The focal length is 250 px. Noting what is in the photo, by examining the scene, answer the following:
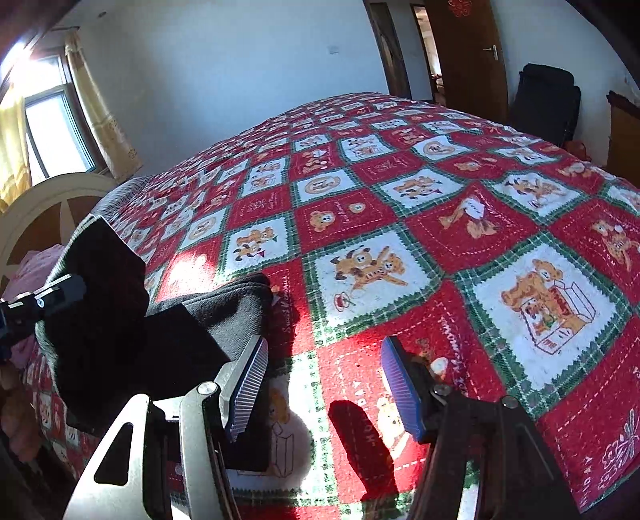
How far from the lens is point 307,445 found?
0.110 metres

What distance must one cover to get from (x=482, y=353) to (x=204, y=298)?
7.66 inches

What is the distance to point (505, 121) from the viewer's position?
4.666 ft

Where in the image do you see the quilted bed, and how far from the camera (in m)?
(440, 224), 0.185 m

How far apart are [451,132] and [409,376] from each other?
1.577ft

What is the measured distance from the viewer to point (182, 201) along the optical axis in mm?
540

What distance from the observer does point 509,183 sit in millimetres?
182

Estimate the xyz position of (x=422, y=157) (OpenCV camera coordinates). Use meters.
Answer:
(0.144, -0.169, 0.306)

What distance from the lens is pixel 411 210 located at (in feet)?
0.714

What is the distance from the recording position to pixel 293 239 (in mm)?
249

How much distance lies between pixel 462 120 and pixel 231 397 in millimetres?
661

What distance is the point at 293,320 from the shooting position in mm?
176

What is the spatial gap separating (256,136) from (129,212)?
62.7 cm

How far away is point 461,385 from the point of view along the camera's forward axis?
9.3 centimetres

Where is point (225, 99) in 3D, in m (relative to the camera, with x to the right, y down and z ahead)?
(-0.892, -1.616, 1.718)

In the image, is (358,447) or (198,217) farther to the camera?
(198,217)

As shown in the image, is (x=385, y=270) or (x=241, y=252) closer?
(x=385, y=270)

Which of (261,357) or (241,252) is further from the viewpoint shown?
(241,252)
